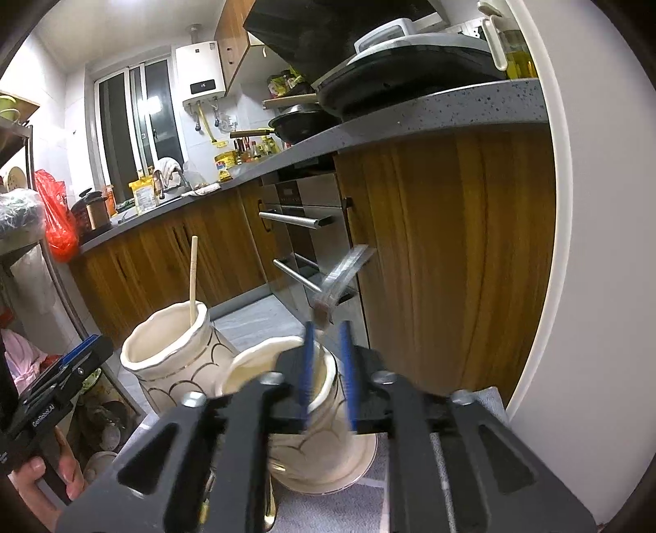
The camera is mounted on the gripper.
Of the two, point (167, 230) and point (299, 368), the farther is point (167, 230).
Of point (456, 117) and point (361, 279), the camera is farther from point (361, 279).
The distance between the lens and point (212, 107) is 155 centimetres.
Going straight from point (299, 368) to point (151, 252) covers 148 centimetres.
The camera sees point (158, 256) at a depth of 122 centimetres.
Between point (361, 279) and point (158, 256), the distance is 122 centimetres.
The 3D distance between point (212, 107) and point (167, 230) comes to 111 centimetres.
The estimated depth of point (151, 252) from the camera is 119 centimetres.
